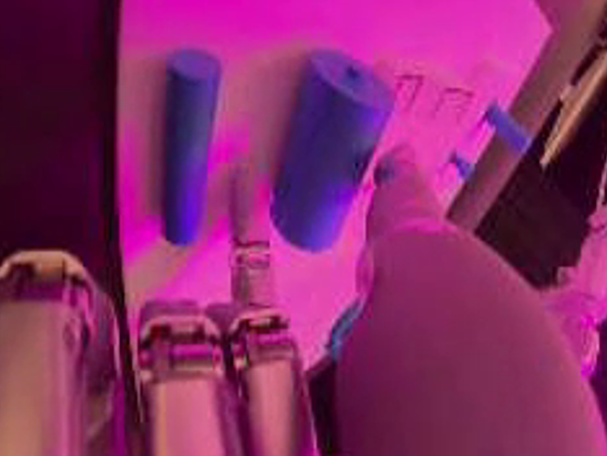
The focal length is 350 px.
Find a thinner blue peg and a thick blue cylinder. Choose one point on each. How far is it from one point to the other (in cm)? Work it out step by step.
Thinner blue peg: pixel (188, 146), depth ≈ 8.9 cm
Thick blue cylinder: pixel (330, 151), depth ≈ 11.5 cm
Offset across the image ≈ 4.0 cm
Depth offset = 11.5 - 8.9 = 2.6 cm
Straight-line distance = √(offset across the image² + depth offset²) = √(4.0² + 2.6²) = 4.8 cm
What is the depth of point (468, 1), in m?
0.160
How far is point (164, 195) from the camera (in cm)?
10.2
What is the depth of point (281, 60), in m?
0.113
